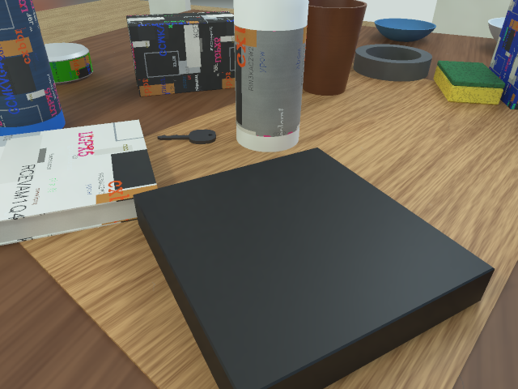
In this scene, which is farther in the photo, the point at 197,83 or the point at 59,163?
the point at 197,83

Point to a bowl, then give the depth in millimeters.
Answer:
(404,33), 706 millimeters

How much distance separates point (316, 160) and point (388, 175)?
7.2 cm

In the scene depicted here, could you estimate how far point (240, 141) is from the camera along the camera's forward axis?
372 mm

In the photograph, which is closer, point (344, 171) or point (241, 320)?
point (241, 320)

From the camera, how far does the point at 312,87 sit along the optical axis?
487 millimetres

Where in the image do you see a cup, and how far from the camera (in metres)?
(331, 44), 0.448 metres

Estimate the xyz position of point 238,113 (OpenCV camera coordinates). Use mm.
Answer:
(-19, -72, 360)

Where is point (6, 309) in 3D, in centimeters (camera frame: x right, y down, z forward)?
(-13.3, 6.1, 21.3)

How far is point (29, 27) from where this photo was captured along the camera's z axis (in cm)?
34.6

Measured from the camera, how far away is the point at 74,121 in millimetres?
418

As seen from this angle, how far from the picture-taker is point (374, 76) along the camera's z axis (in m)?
0.545

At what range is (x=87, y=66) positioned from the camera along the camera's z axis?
531mm

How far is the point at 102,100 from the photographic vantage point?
0.469 meters

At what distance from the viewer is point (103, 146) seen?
0.328 meters

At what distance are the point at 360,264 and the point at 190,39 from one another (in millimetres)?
360

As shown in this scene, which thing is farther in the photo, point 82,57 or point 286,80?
point 82,57

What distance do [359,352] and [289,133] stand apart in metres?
0.223

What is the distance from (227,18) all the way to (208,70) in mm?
65
